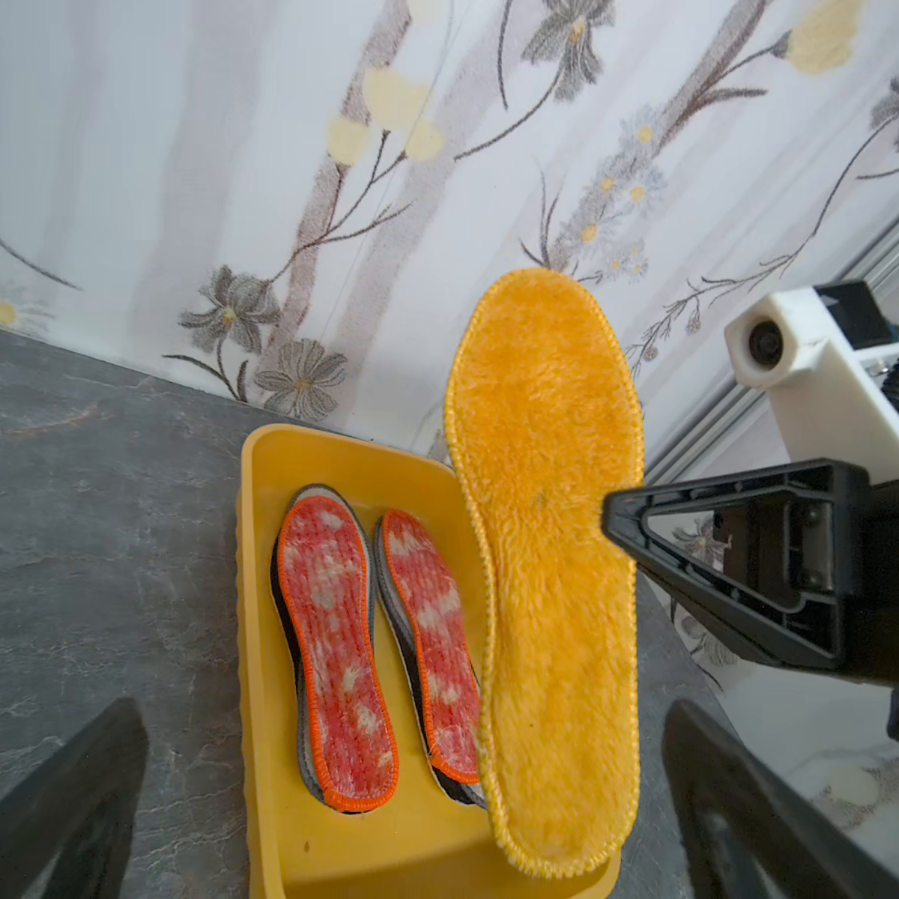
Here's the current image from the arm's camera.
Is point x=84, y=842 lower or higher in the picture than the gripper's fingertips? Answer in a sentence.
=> Point x=84, y=842 is lower in the picture.
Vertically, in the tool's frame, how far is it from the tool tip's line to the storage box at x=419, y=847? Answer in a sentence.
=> Relative to where the jaws point in the wrist view, the storage box is 27.4 cm down.
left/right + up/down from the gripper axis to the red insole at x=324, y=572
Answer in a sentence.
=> The in-plane displacement from the gripper axis to the red insole at x=324, y=572 amounts to 6.7 cm left and 17.9 cm down.
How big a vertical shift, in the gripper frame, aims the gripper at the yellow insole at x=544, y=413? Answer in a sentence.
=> Measured in the wrist cam image, the yellow insole at x=544, y=413's vertical distance from the end effector's aim line is 0.7 cm up.
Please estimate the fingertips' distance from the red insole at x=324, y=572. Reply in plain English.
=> Distance from the fingertips to the red insole at x=324, y=572: 31.5 cm.
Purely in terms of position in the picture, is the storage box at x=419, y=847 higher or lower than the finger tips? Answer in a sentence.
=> The storage box at x=419, y=847 is lower in the picture.
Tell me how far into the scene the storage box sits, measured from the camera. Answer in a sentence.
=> The storage box has a depth from the camera of 32.2 cm.
